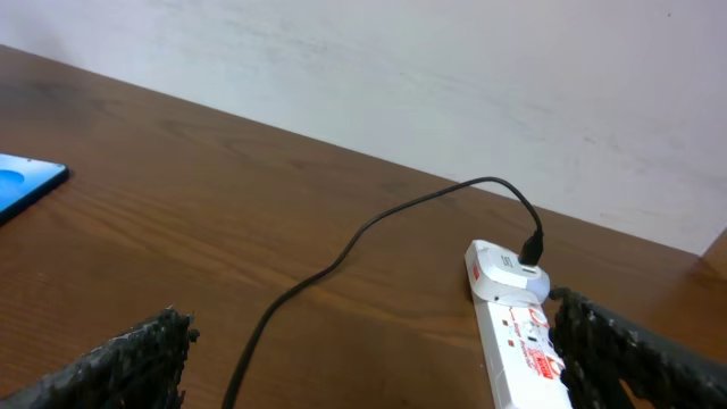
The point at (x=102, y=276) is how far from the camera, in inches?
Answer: Roughly 11.3 in.
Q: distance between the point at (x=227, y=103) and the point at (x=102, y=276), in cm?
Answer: Roughly 39.4 cm.
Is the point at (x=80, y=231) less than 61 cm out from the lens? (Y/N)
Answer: Y.
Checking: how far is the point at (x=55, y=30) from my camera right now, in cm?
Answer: Roughly 59.3 cm.
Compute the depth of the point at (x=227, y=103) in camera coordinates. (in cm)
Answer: Roughly 61.3 cm.
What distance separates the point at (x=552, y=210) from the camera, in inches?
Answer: Roughly 24.6 in.
